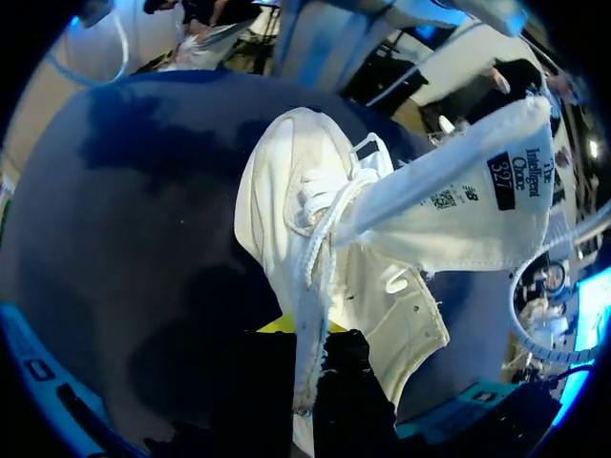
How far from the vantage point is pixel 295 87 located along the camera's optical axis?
348 mm

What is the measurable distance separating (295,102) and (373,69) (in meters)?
1.70

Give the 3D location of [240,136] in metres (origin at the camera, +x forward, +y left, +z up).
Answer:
(0.271, 0.096, 0.147)

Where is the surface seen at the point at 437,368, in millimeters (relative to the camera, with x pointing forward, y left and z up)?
(240, -240, -242)

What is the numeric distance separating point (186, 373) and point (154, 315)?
3.00 inches

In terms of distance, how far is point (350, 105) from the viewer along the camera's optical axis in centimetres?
37.4

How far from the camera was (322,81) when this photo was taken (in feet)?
1.95

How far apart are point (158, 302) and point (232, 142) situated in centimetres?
23.8

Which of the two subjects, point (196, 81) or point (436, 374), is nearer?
point (436, 374)

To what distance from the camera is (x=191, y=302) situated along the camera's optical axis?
0.619 ft

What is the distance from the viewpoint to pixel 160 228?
201mm

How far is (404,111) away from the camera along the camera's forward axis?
1.96 m

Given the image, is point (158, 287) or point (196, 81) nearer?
point (158, 287)

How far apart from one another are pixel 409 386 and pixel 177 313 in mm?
346

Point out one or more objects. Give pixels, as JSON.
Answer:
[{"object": "tongue", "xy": [459, 200]}]

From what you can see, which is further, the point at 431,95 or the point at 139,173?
the point at 431,95

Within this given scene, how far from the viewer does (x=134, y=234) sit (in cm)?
18.7

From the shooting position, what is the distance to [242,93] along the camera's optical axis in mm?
303
